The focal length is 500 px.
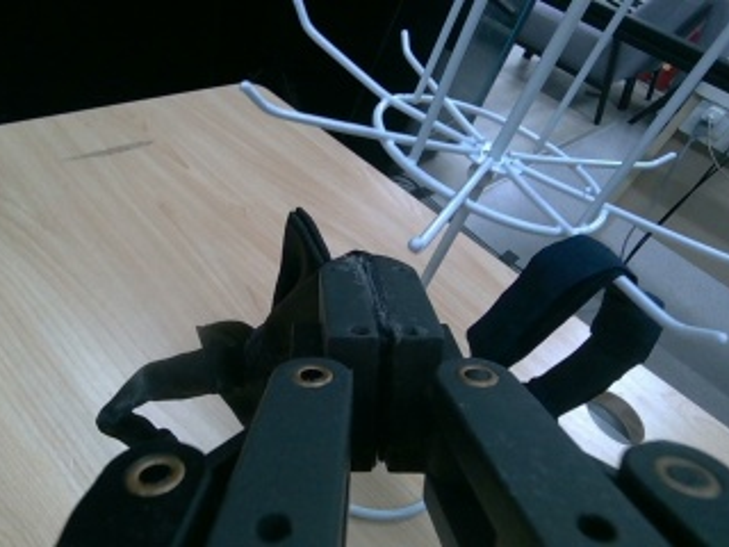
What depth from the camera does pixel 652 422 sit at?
42.1 centimetres

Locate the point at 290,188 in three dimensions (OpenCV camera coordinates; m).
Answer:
(-0.074, -0.085, 0.490)

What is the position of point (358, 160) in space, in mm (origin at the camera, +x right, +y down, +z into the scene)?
(-8, -129, 569)

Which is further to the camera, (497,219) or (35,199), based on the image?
(35,199)

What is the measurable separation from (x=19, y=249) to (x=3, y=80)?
2.494 feet

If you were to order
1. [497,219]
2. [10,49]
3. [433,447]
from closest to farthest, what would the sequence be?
1. [433,447]
2. [497,219]
3. [10,49]

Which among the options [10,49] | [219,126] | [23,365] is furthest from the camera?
[10,49]

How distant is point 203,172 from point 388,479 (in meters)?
0.324

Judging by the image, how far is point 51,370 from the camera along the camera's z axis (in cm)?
28.4

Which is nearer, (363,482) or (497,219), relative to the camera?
(497,219)

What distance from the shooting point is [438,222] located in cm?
14.3

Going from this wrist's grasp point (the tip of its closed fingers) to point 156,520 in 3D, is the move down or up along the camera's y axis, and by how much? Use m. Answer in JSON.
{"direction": "down", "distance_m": 0.017}

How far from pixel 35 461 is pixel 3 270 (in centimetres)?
14.6

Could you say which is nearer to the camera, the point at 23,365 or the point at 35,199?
the point at 23,365

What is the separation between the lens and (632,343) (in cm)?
17.1

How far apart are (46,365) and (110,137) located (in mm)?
261

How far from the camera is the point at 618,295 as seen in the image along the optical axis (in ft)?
0.557

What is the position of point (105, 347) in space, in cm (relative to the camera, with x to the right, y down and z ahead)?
(-16.7, 4.8, 30.6)

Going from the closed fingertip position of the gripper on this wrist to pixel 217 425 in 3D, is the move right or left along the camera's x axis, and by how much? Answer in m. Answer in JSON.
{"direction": "left", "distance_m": 0.089}

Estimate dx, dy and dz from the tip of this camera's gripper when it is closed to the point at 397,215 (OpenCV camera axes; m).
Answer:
(0.034, -0.068, 0.403)

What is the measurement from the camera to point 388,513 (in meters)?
0.290

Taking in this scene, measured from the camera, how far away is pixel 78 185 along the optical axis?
15.78 inches

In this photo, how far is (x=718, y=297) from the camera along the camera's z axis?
1.954 metres

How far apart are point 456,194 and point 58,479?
24.8 centimetres

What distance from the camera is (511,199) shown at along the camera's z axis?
2.019 metres

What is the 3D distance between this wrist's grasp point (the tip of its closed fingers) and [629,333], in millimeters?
106

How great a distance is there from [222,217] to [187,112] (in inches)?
7.12
